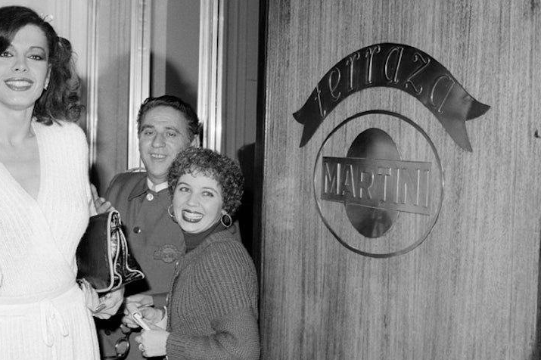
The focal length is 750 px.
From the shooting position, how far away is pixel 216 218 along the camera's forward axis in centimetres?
231

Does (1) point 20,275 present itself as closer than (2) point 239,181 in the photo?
Yes

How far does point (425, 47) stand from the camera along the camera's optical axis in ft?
5.95

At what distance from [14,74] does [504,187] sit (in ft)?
3.96

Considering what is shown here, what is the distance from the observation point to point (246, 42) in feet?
14.7

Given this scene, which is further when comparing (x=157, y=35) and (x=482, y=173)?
(x=157, y=35)

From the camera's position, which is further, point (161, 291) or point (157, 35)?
point (157, 35)

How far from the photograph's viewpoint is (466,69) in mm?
1701

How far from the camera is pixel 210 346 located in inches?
82.7

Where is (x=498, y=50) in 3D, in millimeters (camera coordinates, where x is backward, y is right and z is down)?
(-1630, 476, -272)

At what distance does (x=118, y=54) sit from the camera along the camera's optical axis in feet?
14.6

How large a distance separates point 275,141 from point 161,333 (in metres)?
0.69

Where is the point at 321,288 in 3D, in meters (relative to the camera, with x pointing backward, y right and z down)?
(-2.16, 0.14, 0.31)

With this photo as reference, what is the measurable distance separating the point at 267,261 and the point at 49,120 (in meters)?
0.81

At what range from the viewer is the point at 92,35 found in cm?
495

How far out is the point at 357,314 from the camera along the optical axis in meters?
2.02

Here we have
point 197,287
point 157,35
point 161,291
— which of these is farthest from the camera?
point 157,35

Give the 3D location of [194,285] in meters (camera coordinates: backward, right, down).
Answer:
(-2.21, -0.23, 0.31)

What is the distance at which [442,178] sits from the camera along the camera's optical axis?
1761mm

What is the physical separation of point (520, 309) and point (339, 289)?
0.60m

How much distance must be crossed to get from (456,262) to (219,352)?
74 centimetres

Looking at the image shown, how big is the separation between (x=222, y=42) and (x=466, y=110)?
214 cm

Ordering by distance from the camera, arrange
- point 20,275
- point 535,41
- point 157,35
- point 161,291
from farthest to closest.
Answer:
point 157,35, point 161,291, point 20,275, point 535,41
